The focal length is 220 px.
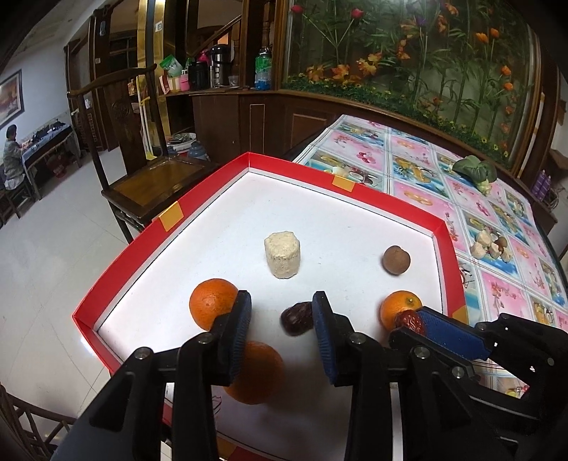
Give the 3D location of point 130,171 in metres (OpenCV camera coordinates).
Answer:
(-0.712, -0.323, 0.812)

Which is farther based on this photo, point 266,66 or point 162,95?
point 162,95

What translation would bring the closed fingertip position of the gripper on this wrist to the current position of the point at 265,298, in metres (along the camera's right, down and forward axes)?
(-0.011, 0.007, 0.022)

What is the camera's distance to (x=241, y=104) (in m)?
1.220

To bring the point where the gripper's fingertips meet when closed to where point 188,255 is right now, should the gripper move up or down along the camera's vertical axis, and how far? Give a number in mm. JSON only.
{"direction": "up", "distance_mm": 22}

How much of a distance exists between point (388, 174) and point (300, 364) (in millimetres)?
352

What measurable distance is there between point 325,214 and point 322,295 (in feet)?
0.418

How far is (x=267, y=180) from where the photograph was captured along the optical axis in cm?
26.5

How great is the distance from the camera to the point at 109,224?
1265 millimetres

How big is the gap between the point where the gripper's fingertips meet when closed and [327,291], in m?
0.046

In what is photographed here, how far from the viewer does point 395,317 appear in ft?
0.408

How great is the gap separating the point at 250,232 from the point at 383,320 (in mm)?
135

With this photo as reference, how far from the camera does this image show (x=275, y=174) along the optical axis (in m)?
0.268

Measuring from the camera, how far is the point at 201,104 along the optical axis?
1.280m

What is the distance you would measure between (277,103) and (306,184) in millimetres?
1305

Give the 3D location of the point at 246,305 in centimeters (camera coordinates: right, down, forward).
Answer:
(-1.9, 3.6, 11.6)

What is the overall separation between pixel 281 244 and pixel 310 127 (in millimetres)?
1365

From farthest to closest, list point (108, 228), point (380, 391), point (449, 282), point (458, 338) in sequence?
point (108, 228) → point (449, 282) → point (458, 338) → point (380, 391)

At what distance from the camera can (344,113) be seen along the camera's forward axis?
1145 mm

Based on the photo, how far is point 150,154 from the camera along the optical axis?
1597 millimetres

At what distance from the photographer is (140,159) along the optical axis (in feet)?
2.698

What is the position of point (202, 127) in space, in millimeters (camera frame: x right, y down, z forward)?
(-595, -849, 1412)

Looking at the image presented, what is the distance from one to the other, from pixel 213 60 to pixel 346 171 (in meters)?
1.685

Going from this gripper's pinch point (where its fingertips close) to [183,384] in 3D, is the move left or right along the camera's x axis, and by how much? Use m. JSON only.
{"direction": "left", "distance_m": 0.030}

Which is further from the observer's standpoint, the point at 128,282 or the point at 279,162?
the point at 279,162

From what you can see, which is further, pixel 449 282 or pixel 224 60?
pixel 224 60

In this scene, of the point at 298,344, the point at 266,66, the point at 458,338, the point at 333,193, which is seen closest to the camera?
the point at 458,338
